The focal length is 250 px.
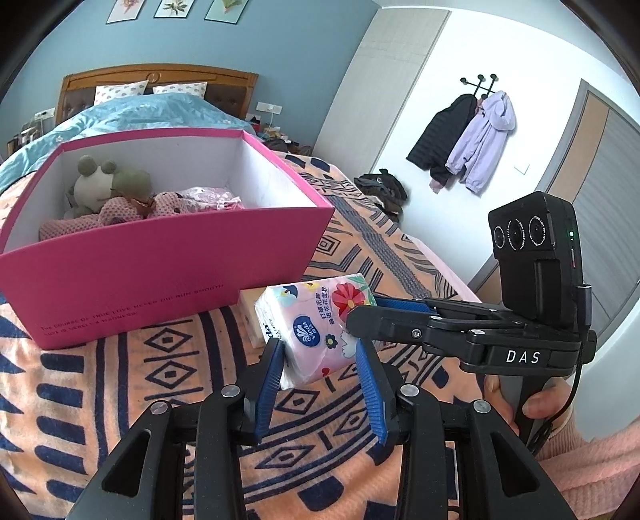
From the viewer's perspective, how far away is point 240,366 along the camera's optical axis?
0.189 meters

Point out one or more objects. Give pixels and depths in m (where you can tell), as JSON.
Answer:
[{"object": "pink box", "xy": [160, 256], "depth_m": 0.138}, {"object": "frog plush", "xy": [108, 180]}, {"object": "orange-and-navy patterned blanket", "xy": [168, 372], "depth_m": 0.157}, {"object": "pink spotted plush", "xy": [120, 212], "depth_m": 0.165}]

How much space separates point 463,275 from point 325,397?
1513 mm

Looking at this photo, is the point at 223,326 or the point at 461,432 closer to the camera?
the point at 461,432

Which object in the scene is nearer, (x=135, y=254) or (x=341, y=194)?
(x=135, y=254)

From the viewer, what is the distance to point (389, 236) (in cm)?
47.6

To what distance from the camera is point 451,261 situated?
1.458 m

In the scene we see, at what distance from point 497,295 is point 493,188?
0.651 metres

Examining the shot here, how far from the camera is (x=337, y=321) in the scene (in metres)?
0.135

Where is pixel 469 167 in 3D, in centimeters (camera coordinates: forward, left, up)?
(113.1, -85.2, 66.5)

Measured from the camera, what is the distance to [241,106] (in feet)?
5.259

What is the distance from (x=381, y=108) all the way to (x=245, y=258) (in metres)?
2.090

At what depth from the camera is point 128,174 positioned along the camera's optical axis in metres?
0.220

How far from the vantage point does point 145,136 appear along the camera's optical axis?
0.729ft

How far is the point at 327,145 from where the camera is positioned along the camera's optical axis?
217.8 cm

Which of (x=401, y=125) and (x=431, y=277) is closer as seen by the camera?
(x=431, y=277)

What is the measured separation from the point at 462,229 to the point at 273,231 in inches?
59.90

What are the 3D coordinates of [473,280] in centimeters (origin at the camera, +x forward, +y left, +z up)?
(134.2, -94.7, 1.0)
